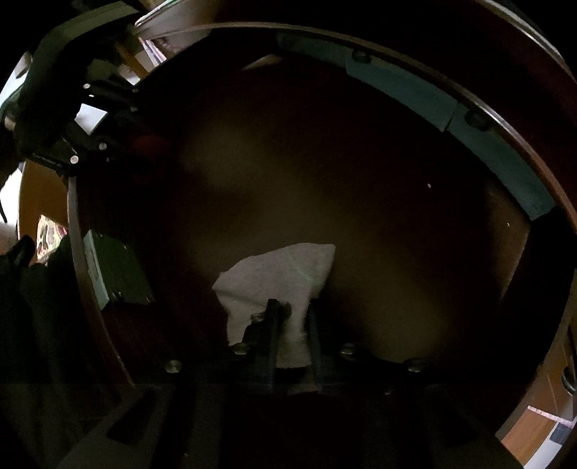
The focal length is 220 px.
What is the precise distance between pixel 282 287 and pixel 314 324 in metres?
0.027

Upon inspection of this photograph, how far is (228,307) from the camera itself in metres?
0.117

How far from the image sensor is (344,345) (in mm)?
79

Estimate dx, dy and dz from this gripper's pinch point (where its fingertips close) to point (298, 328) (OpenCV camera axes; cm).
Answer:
(0.3, 0.1, -2.9)

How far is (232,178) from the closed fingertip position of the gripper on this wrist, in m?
0.093

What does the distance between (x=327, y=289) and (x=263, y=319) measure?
0.122 ft

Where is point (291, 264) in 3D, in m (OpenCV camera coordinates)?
(0.000, 0.008, 0.116)

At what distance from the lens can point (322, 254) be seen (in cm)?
11.6

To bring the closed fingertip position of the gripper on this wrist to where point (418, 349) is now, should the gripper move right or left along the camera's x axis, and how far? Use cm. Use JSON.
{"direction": "right", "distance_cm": 6.8}

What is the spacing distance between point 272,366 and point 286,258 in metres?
0.058

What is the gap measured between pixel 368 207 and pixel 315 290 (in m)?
0.056

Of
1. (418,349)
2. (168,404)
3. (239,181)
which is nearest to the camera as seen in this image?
(168,404)

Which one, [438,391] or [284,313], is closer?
[438,391]

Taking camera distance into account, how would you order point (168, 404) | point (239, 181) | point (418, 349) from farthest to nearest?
1. point (239, 181)
2. point (418, 349)
3. point (168, 404)

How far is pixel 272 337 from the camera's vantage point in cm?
8.7

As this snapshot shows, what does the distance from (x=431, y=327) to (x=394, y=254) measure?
4.7 cm

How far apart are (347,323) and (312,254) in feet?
0.135

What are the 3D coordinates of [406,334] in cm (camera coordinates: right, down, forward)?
(6.1, 4.6, 10.1)

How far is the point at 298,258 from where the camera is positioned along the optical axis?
11.6 centimetres

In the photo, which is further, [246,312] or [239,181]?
[239,181]

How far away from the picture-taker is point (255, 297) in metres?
0.114

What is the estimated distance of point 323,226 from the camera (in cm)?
12.2

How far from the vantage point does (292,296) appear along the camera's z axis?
0.108 m

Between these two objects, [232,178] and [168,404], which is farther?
[232,178]

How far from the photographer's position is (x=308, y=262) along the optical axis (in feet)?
0.376

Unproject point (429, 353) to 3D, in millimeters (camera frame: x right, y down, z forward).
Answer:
(76, 58, 95)
